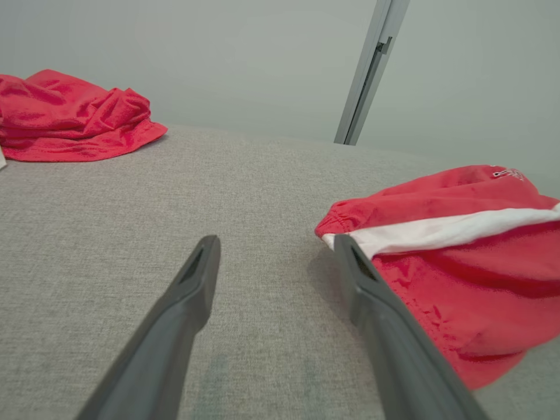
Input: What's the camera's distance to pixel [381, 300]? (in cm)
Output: Pixel [381, 300] sits about 7.5 cm away.
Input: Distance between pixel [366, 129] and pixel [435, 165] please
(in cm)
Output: My estimate is 33.0 cm.
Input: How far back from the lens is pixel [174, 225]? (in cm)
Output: Looks like 21.6 cm.
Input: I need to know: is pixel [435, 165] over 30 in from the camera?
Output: No
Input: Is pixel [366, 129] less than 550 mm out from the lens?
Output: No
